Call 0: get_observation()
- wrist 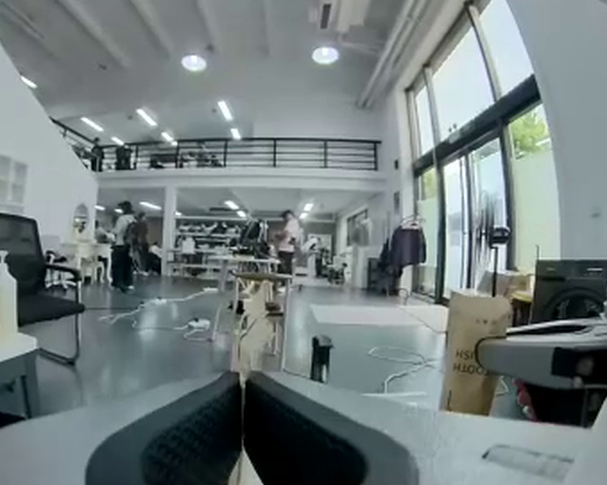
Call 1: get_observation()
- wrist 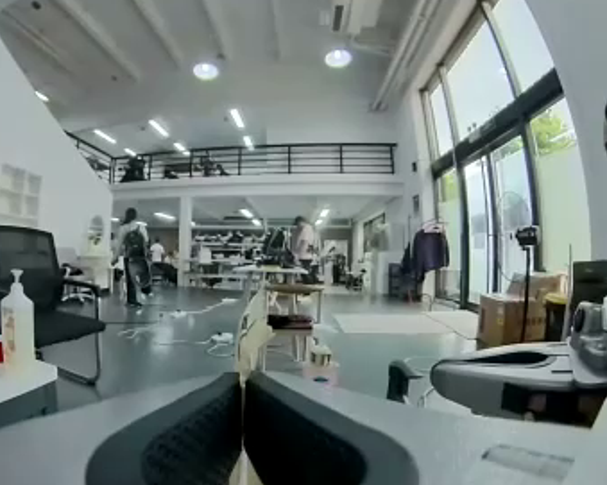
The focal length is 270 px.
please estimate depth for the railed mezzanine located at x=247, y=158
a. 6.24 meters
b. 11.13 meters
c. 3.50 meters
a
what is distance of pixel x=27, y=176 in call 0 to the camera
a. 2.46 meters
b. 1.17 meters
a
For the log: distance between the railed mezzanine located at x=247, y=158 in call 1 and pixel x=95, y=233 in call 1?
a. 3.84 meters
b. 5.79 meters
a
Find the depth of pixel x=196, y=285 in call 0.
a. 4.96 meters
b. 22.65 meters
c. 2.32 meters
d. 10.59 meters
a
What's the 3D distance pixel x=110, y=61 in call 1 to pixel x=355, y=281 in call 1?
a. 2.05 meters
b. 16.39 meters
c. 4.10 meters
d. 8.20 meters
d
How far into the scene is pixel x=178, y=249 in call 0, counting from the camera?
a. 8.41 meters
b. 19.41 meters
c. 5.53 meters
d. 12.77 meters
c
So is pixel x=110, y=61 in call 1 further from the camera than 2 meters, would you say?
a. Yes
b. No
a
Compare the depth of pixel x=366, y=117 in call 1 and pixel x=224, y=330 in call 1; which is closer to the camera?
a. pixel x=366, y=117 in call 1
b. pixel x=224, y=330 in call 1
b
